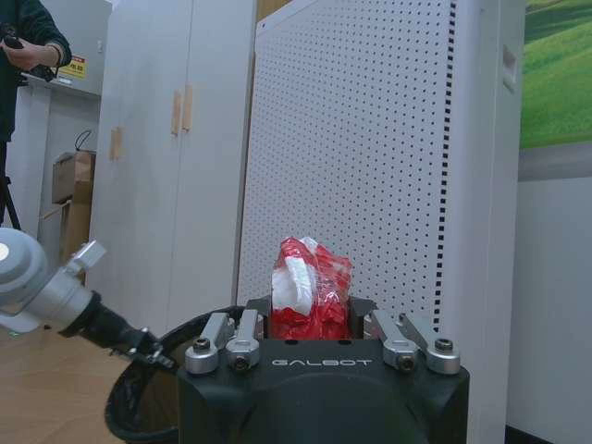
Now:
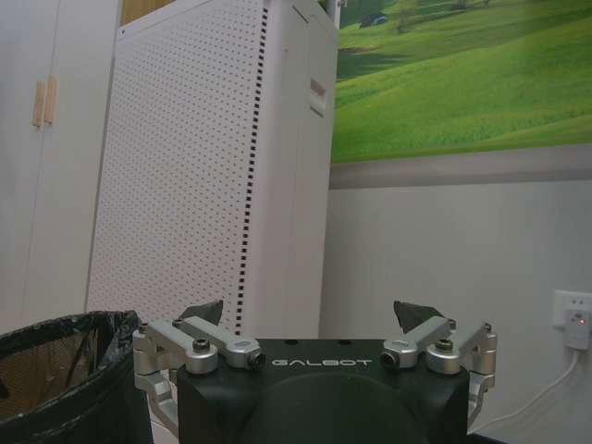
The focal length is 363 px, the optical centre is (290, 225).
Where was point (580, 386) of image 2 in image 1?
out of view
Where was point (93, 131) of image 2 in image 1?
[238, 129]
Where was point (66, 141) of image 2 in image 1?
[208, 142]
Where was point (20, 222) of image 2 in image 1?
[165, 223]
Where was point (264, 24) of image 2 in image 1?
out of view
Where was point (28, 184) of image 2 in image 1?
[171, 186]
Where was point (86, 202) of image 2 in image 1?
[232, 202]
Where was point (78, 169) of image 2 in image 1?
[221, 169]
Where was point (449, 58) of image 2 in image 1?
out of view
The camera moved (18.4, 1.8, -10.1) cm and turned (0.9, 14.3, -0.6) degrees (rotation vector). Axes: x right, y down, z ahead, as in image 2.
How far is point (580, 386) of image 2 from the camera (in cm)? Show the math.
Match in image 1: out of view, so can't triangulate
Depth ~ 78.7 cm
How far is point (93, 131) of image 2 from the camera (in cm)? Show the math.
Match in image 1: (238, 129)
Lens distortion: small
With the camera's turn undone = (238, 129) rotated by (-0.9, -14.3, 0.6) degrees = (142, 128)
Disparity in x = 142 - 93 = 49 px
Pixels from centre = 142 - 290 = -148 px
Depth = (focal length * move right - pixels from centre * move ahead) / disparity = (363 * 18.4 - (-148) * (-10.1)) / 49 = (6679.2 - 1494.8) / 49 = 5184.4 / 49 = 105.8 cm
